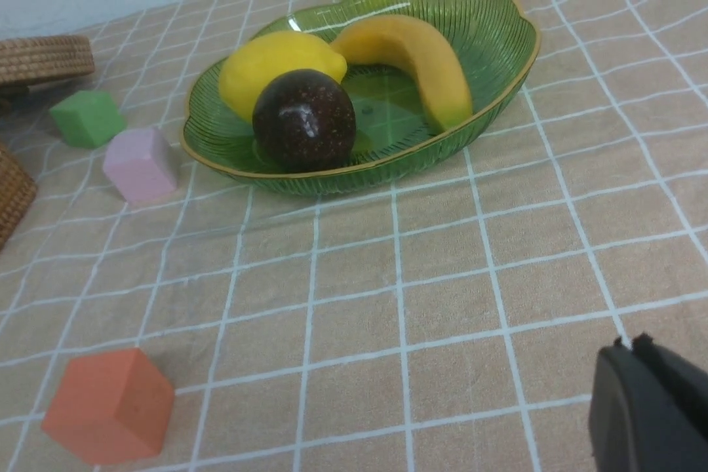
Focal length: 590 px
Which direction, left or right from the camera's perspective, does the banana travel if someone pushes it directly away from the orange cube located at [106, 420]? right
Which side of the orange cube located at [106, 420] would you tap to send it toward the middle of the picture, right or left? left
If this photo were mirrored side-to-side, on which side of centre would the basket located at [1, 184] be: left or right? right
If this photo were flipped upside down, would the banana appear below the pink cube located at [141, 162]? yes
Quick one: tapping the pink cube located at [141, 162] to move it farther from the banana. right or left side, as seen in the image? right
